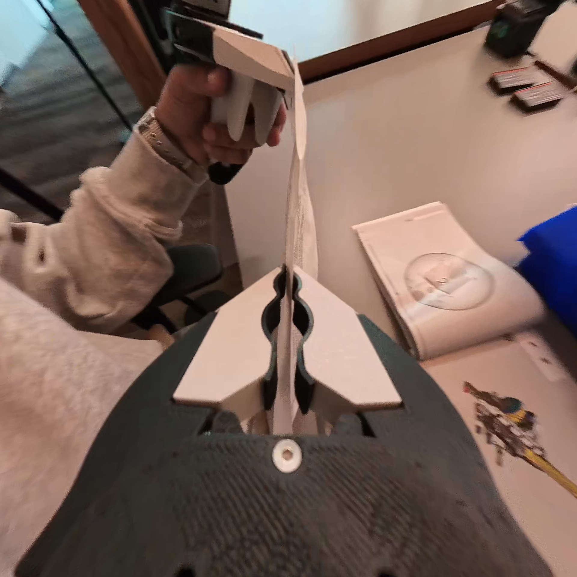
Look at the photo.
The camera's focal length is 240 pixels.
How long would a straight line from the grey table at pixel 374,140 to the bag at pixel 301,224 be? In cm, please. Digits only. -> 37.6
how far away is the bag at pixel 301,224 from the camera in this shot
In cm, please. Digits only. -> 13.6
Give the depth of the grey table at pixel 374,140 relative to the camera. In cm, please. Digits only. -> 41.1
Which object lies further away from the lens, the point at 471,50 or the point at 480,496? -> point at 471,50
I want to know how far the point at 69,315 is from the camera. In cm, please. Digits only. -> 29.0
